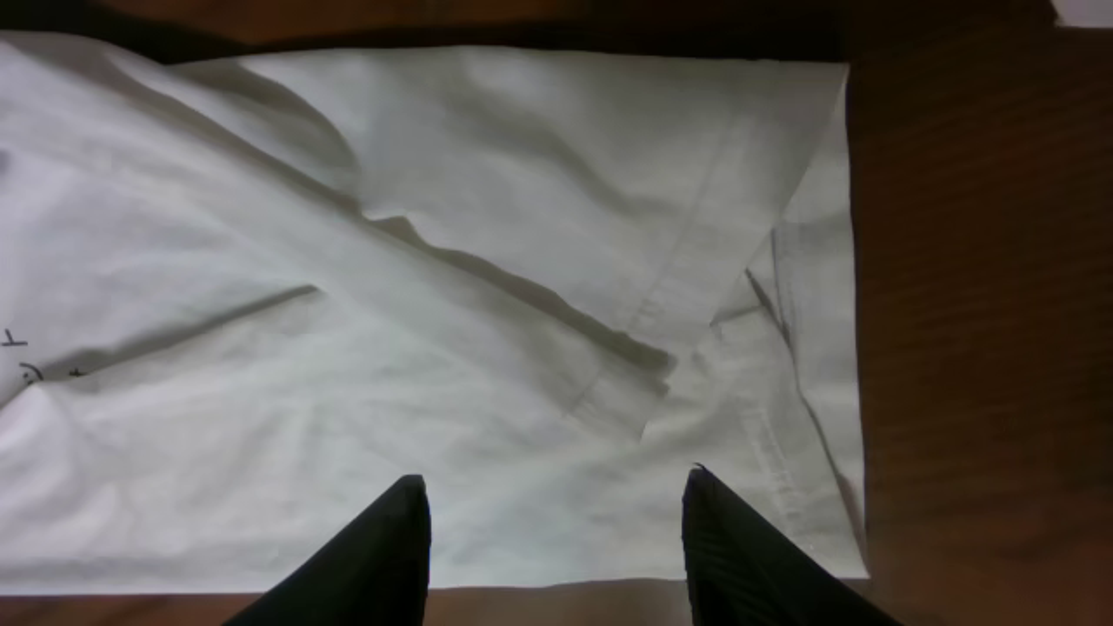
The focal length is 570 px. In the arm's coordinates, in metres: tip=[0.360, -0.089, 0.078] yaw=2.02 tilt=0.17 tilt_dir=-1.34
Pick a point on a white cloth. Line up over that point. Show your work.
White cloth: at (534, 350)
Where the gripper would land: (600, 317)
Error right in the image ≈ -0.021 m
Error up in the image ≈ -0.012 m
Image right, in the arm's axes = (cos(yaw), sin(yaw)) = (cos(2.02), sin(2.02)) = (-0.434, 0.901)
Image up, in the arm's axes = (-sin(yaw), cos(yaw)) = (-0.901, -0.434)
Move = error right × image right + error up × image up = -0.021 × (-0.434, 0.901) + (-0.012) × (-0.901, -0.434) = (0.020, -0.014) m
New position = tip + move = (0.360, -0.089) + (0.020, -0.014) = (0.380, -0.103) m
Length of the move = √(0.020² + (-0.014)²) = 0.024 m
Lined up before moving (within 0.02 m)? 0.024 ≥ 0.02, so no
